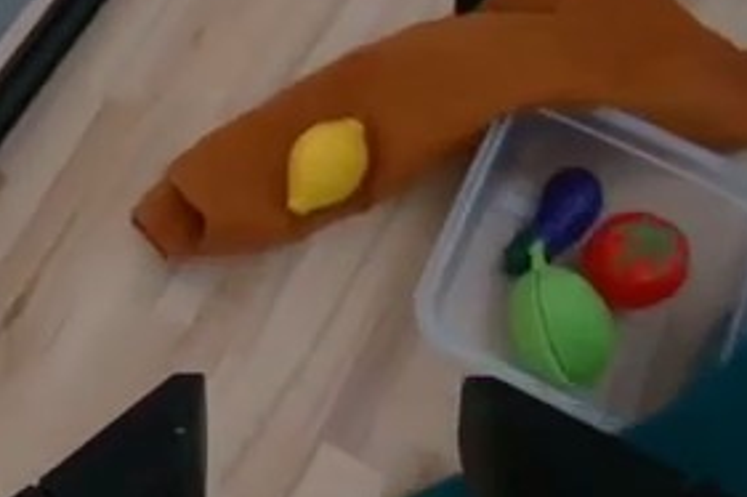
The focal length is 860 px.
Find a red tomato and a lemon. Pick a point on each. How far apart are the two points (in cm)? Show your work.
Red tomato: at (634, 261), depth ≈ 47.0 cm
Lemon: at (333, 155), depth ≈ 49.2 cm
Offset across the image ≈ 17.4 cm
Depth offset = 49.2 - 47.0 = 2.2 cm
Total distance = sqrt(offset across the image^2 + depth offset^2) = sqrt(17.4^2 + 2.2^2) = 17.5 cm
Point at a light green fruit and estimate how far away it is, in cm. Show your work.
Position in the image: (562, 320)
Edges: (511, 326), (612, 326)
Size in the image = 612 - 511 = 101 px
Real size ≈ 5.3 cm
Depth = focal length * real size / size in the image = 860 * 5.3 / 101 = 45.1 cm
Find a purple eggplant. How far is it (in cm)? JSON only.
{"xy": [567, 208], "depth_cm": 49.3}
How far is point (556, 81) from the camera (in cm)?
46.7
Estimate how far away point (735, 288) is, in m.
0.52
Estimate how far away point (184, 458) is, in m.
0.09
